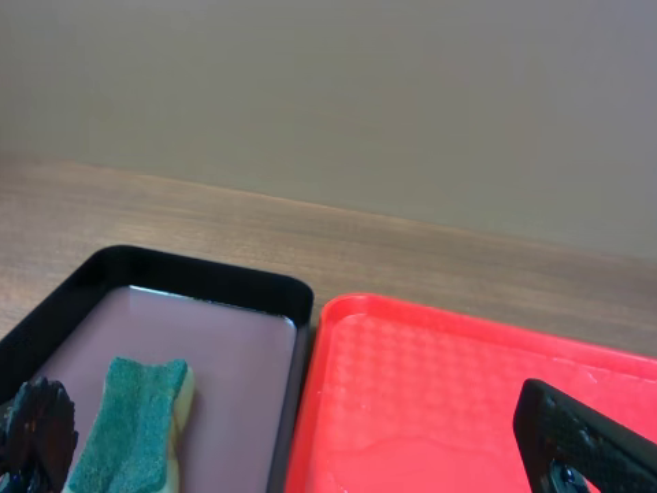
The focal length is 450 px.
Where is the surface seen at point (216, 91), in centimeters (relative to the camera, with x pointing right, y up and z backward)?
(-14.2, 19.7, -55.5)

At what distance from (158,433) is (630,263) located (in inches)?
25.47

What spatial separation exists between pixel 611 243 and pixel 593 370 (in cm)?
31.6

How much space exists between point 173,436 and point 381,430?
138 millimetres

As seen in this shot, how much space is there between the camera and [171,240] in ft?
1.541

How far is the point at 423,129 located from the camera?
0.575 meters

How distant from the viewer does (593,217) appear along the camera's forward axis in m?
0.630

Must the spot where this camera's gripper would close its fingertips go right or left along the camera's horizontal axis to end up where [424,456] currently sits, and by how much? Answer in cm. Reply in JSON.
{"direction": "right", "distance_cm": 7.0}

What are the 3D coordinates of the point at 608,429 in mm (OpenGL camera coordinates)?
(45, -29, -74)

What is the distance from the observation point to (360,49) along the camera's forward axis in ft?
1.740

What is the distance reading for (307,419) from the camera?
0.966 ft

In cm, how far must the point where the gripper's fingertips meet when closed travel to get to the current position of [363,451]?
21.9

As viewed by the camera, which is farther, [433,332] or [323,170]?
[323,170]

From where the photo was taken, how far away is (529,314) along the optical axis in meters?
0.471

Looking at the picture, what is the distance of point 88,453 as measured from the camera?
219 millimetres

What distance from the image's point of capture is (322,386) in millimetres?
328

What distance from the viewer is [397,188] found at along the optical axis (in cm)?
61.4

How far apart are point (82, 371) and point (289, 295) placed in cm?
16.6

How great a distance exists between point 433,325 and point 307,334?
123 millimetres

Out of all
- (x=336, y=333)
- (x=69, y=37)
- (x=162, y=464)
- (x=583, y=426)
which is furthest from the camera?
(x=69, y=37)

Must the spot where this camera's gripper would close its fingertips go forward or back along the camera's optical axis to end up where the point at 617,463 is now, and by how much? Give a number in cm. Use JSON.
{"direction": "back", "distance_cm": 2.5}

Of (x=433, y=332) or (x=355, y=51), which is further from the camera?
(x=355, y=51)

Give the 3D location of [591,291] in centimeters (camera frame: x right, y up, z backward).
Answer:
(30.9, -5.3, -54.3)

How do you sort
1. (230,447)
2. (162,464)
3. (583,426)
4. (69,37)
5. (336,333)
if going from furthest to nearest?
(69,37)
(336,333)
(230,447)
(162,464)
(583,426)

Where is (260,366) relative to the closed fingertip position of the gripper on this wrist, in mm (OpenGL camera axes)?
(-44, -57, -239)

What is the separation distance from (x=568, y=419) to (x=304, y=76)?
52.8 cm

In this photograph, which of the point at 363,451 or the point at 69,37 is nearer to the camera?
the point at 363,451
